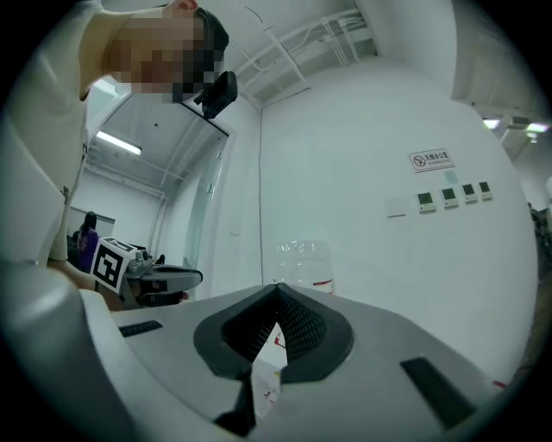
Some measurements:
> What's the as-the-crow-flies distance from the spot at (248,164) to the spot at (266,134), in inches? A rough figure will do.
Around 15 in, point to point.
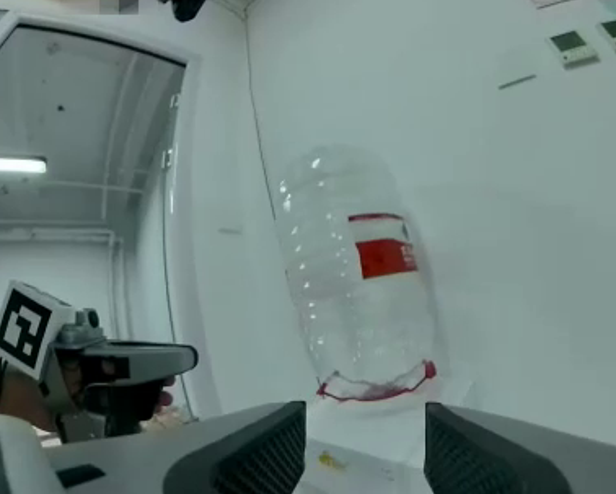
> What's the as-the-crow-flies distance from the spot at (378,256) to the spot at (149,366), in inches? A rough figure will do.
Around 12 in, point to point.
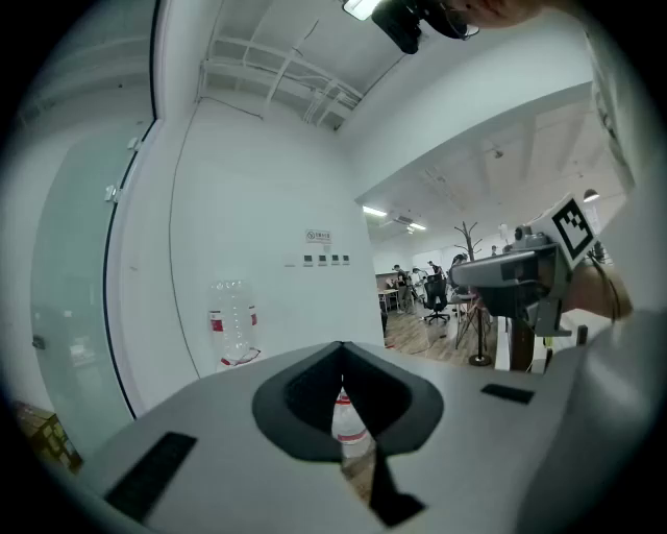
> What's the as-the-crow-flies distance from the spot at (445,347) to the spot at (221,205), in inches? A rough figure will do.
Around 127 in, point to point.
